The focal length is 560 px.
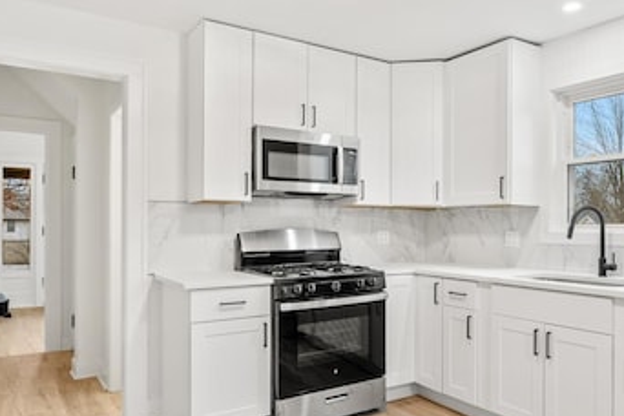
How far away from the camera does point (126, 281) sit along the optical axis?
11.4 ft

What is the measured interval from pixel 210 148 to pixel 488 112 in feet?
5.91

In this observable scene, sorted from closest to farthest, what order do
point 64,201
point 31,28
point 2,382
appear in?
point 31,28 < point 2,382 < point 64,201

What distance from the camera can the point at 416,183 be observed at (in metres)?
4.06

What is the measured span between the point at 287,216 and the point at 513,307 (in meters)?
1.69

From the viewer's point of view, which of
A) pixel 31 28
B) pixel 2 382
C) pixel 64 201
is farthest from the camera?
pixel 64 201

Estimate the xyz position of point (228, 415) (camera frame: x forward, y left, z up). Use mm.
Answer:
(3037, 439, -1125)

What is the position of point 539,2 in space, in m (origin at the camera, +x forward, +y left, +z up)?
(3.00, -1.23, 1.10)

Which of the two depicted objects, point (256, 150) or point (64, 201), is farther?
point (64, 201)

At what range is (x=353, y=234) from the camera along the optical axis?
4.25 m

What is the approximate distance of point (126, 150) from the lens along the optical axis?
3.52 meters

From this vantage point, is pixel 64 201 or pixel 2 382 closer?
pixel 2 382

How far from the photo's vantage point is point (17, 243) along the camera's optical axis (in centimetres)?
860

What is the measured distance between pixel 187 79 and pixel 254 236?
1051 mm

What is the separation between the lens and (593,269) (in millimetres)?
3198

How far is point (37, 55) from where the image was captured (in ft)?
10.9

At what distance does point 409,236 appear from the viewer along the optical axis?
14.8 feet

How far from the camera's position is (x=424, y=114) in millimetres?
4094

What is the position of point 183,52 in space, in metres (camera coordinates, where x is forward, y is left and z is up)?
(3.72, 0.77, 0.95)

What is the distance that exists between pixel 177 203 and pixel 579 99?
266 cm

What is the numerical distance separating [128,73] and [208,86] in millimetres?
482

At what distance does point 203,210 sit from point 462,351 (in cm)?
187

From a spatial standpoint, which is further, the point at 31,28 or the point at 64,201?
the point at 64,201
